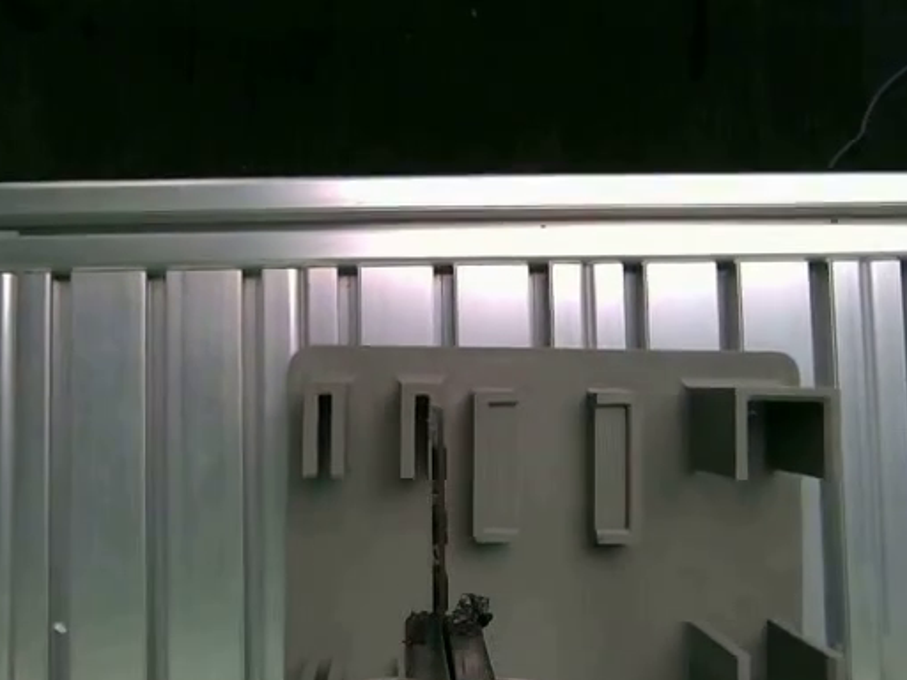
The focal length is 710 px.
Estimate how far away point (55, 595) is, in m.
0.281
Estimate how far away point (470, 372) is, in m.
0.281
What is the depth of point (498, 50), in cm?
110.1
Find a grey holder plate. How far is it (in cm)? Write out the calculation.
Position in the image: (624, 502)
Opposite edges: (287, 544), (799, 553)
Size in pixels = sqrt((799 - 287)^2 + (553 - 544)^2) = 512 px
True size ≈ 20.5 cm
Distance from the camera = focal length * true size / size in pixels = 710 * 20.5 / 512 = 28.4 cm
